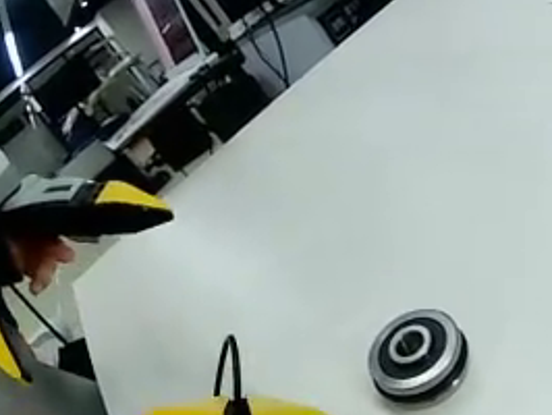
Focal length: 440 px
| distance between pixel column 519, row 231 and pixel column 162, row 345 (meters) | 0.26 |
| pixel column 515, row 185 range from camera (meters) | 0.23 |
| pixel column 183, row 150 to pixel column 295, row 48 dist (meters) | 1.62 |
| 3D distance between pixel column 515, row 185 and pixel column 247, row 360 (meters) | 0.19 |
